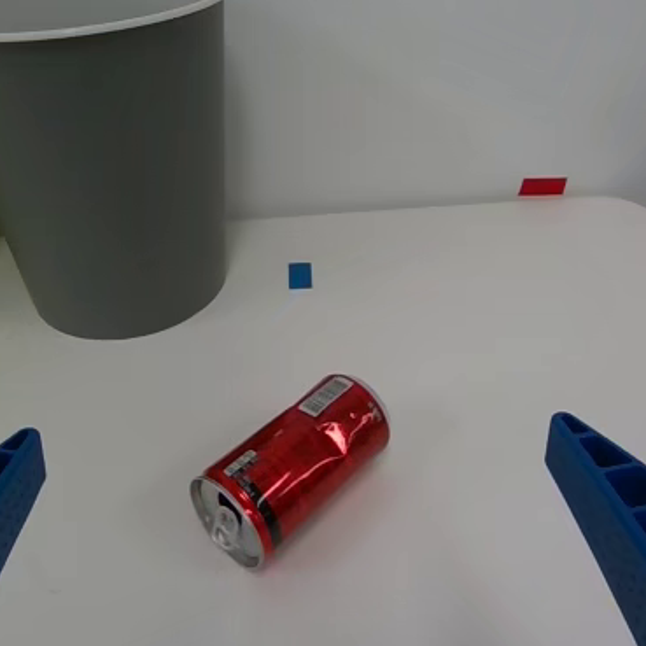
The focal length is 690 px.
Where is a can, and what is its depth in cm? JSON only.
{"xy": [293, 468], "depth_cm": 33.9}
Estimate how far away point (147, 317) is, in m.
0.500
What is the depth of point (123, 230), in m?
0.455
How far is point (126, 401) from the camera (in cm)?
45.0
